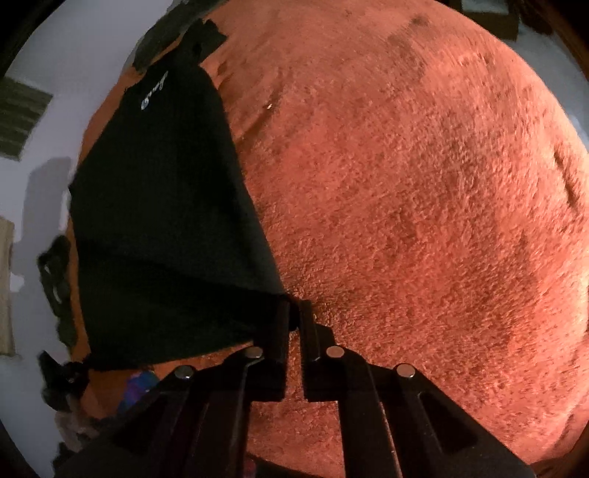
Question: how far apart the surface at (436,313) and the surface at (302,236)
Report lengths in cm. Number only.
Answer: 7.2

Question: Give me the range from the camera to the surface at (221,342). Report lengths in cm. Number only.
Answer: 13.0

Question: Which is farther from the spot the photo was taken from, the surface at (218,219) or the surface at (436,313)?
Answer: surface at (218,219)

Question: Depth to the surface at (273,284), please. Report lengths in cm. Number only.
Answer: 12.4

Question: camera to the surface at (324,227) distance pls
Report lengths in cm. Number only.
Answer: 10.6

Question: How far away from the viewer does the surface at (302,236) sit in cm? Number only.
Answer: 11.1

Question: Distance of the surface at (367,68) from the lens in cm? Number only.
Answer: 9.9

